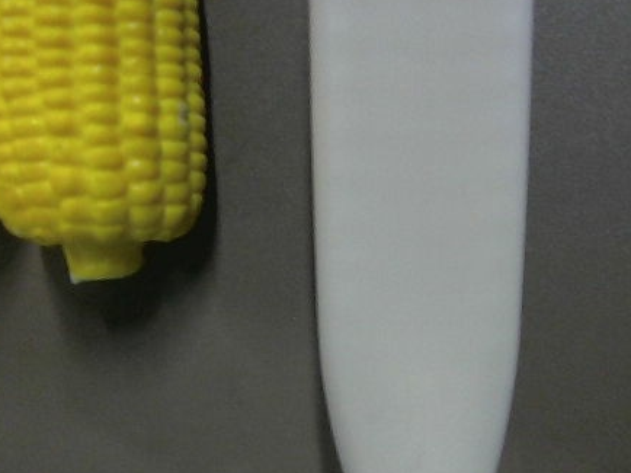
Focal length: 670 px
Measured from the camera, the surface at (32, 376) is 8 inches away.
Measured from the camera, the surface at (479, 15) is 4 inches away.
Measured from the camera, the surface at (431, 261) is 4 inches away.
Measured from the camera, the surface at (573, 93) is 7 inches away.
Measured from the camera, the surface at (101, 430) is 8 inches away.
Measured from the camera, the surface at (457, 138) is 4 inches away.
